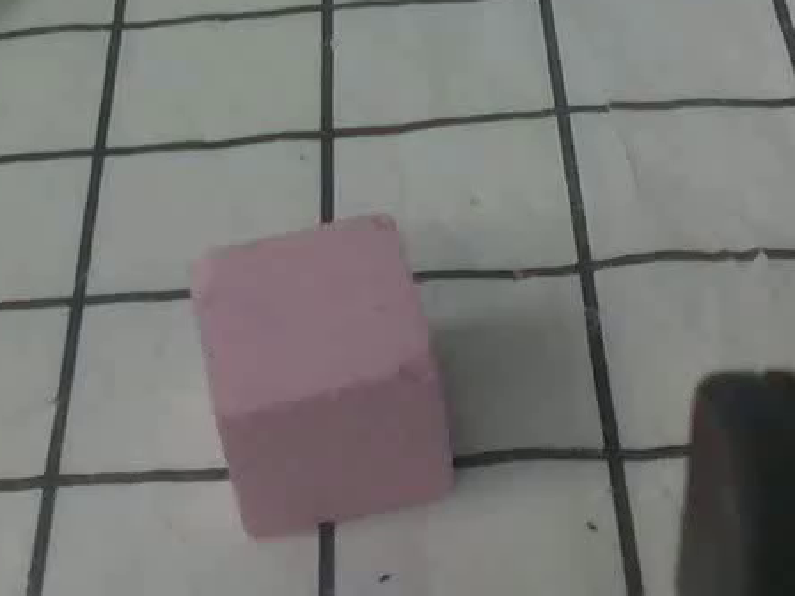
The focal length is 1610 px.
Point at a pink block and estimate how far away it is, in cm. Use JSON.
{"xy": [311, 320], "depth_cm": 25.0}
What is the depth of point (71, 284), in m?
0.313
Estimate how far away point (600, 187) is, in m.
0.313
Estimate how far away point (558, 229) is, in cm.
30.6
